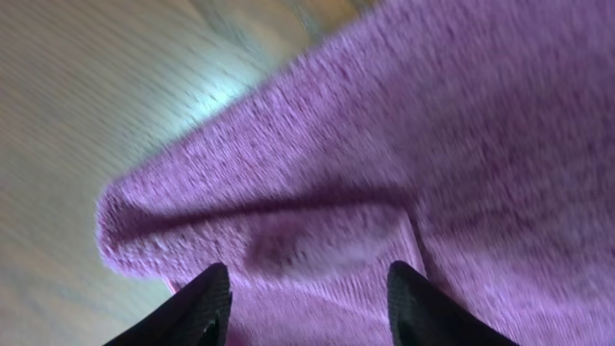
In the pointing direction, the distance still to close between the jaws and the cloth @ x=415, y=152 is 3 centimetres.
In its own frame, the gripper should go toward the cloth by 4 centimetres to the right and 3 centimetres up.
